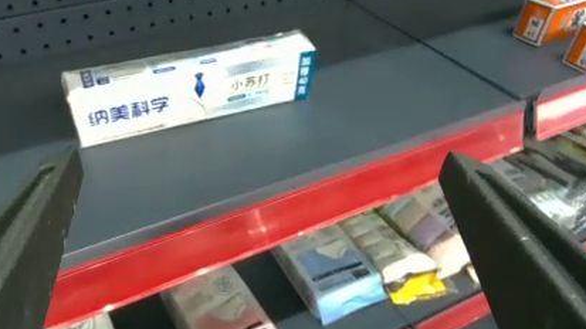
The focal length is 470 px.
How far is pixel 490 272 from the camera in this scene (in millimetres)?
112

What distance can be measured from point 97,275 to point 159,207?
68 mm

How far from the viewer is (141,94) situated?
1.280 ft

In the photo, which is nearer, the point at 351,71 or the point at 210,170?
the point at 210,170

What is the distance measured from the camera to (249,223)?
0.363m

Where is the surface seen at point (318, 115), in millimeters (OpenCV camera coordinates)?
(22, -46, 452)

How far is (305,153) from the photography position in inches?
15.90

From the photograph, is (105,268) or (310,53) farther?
(310,53)

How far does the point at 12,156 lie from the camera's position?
1.266ft

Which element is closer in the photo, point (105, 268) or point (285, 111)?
point (105, 268)

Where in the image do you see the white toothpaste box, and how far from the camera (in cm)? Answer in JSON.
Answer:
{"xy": [190, 82], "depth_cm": 40.3}

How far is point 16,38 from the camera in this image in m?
0.493

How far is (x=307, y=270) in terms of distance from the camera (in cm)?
77.4

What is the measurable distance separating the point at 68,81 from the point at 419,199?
2.250 ft

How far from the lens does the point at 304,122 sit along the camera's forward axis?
442 mm

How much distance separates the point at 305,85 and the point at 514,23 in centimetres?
33.7

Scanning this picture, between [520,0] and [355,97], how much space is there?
0.372 meters

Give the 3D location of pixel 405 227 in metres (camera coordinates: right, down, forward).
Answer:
(0.202, 0.119, 0.885)
